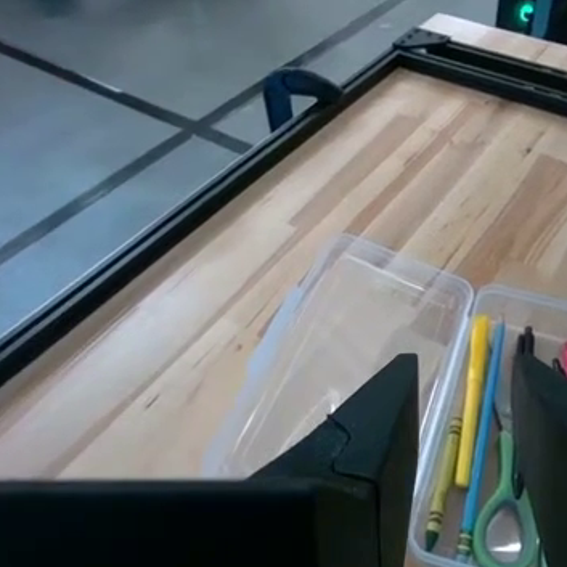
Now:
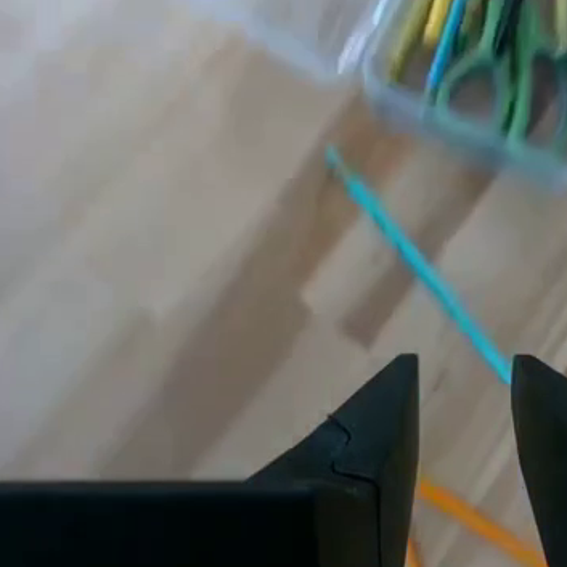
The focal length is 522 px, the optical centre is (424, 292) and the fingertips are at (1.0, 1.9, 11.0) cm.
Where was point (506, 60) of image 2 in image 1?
[525, 495]
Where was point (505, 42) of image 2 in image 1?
[521, 482]
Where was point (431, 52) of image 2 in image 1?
[462, 494]
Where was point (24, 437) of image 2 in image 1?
out of view
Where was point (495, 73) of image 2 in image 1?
[518, 505]
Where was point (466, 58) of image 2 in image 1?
[492, 499]
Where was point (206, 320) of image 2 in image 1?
out of view
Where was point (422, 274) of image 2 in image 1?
out of view
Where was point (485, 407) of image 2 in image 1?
out of view
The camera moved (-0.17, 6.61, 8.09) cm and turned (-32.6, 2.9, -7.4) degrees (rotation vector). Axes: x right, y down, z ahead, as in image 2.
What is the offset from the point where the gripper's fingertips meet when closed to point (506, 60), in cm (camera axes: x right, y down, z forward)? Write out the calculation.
In image 1: (525, 495)
Lens distortion: small
Corrected for the turn = (525, 495) rotated by (32.6, -2.9, 7.4) degrees = (486, 197)
Parallax in y = 197 − 60 = 137 px
Pixels from centre = 197 − 292 = -95 px
Depth = (focal length × move down − pixels from centre × move ahead) ÷ parallax = (522 × 6.61 − (-95) × 8.09) ÷ 137 = (3450.42 − (-768.55)) ÷ 137 = 4218.97 ÷ 137 = 30.8 cm
Right of the camera = (x − centre x) × depth ÷ focal length = (506 − 424) × 30.8 ÷ 522 = 4.8 cm
Down from the camera = (y − centre y) × depth ÷ focal length = (60 − 292) × 30.8 ÷ 522 = -13.7 cm
Offset = (right, down, depth) − fingertips = (4.8, -13.7, 30.8) − (1.0, 1.9, 11.0) = (3.8, -15.6, 19.8) cm
If I closed now, would that point be between the fingertips? no
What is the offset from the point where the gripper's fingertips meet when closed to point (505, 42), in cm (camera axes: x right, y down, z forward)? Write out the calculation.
In image 1: (521, 482)
Lens distortion: small
Corrected for the turn = (521, 482) rotated by (32.6, -2.9, 7.4) degrees = (485, 185)
Parallax in y = 185 − 42 = 143 px
Pixels from centre = 185 − 292 = -107 px
Depth = (focal length × move down − pixels from centre × move ahead) ÷ parallax = (522 × 6.61 − (-107) × 8.09) ÷ 143 = (3450.42 − (-865.63)) ÷ 143 = 4316.05 ÷ 143 = 30.2 cm
Right of the camera = (x − centre x) × depth ÷ focal length = (505 − 424) × 30.2 ÷ 522 = 4.7 cm
Down from the camera = (y − centre y) × depth ÷ focal length = (42 − 292) × 30.2 ÷ 522 = -14.5 cm
Offset = (right, down, depth) − fingertips = (4.7, -14.5, 30.2) − (1.0, 1.9, 11.0) = (3.7, -16.4, 19.2) cm
If I closed now, would that point be between the fingertips? no
